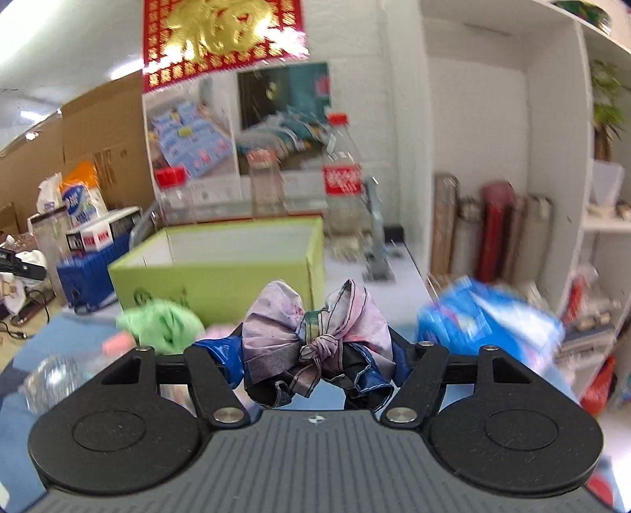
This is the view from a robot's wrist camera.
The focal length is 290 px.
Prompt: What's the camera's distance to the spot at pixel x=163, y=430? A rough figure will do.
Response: roughly 0.05 metres

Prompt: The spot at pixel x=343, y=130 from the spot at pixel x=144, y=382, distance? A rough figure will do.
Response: roughly 0.44 metres

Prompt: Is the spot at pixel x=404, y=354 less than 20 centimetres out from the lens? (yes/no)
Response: yes

